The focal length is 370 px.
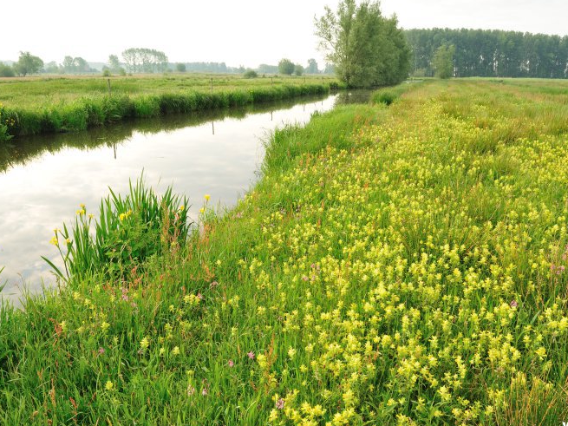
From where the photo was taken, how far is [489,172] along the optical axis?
7.35 m

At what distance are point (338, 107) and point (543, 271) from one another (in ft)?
67.1

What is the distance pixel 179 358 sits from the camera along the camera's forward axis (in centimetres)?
317

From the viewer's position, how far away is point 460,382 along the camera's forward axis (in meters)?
2.59

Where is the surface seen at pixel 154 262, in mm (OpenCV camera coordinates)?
(-1527, 583, 4393)

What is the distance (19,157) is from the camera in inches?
496

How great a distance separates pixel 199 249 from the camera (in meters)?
4.96

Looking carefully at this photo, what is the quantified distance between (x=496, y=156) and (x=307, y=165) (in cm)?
427

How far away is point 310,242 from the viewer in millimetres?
5276

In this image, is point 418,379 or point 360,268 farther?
point 360,268

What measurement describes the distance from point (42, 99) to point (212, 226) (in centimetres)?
2322

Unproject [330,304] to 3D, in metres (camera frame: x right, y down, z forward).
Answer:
(0.45, 0.88, 3.60)

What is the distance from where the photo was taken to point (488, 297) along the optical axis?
11.9 feet

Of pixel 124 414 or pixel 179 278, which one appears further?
pixel 179 278

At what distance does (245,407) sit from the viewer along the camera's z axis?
261 centimetres

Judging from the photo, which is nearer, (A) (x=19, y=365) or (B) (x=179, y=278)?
(A) (x=19, y=365)

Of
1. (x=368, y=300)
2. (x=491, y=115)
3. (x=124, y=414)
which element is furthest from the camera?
(x=491, y=115)

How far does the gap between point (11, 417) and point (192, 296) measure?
1.61 m

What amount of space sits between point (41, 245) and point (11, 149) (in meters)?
9.49

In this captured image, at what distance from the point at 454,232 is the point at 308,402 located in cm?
311

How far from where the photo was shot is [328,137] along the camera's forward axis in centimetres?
1215

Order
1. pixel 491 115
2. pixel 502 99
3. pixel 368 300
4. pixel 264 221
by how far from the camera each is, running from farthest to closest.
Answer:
pixel 502 99
pixel 491 115
pixel 264 221
pixel 368 300

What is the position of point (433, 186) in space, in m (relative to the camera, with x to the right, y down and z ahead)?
(2.86, -0.52, 7.14)
